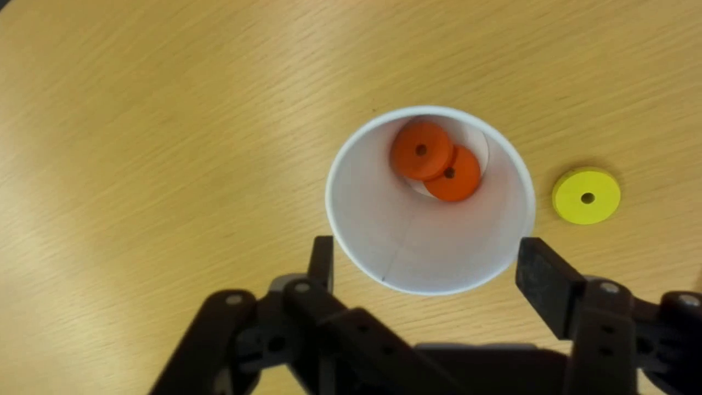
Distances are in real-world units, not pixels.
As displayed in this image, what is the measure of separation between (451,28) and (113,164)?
0.304 m

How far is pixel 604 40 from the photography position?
0.744 feet

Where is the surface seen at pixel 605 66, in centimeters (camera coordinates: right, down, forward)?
(14.5, -7.7, 23.1)

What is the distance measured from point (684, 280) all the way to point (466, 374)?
0.254 m

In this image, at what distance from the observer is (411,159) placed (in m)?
0.254

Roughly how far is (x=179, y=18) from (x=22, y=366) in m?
0.501

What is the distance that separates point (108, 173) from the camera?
364 mm

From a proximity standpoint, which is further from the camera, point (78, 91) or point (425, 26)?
point (78, 91)

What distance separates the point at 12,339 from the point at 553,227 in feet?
2.034

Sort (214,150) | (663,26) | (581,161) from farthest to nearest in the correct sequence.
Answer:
(214,150) > (581,161) > (663,26)

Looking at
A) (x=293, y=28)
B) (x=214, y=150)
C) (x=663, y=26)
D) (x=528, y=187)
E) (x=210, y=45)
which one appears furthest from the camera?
(x=214, y=150)

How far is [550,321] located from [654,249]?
0.172 metres

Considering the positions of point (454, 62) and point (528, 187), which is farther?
point (454, 62)

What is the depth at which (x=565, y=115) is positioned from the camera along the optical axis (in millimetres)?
245

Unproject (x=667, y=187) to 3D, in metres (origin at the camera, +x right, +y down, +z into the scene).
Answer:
(0.190, -0.008, 0.242)

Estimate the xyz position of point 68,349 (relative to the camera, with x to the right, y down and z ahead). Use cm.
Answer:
(-33.2, 17.5, 47.1)

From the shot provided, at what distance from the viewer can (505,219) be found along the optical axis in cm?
19.6

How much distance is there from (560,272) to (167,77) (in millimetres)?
305

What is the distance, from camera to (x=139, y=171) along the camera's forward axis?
1.161 ft

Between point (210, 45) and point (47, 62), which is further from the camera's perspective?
point (47, 62)

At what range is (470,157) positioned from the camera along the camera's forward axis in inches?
9.88

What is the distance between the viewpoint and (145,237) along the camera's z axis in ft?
1.240

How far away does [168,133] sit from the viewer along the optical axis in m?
0.331
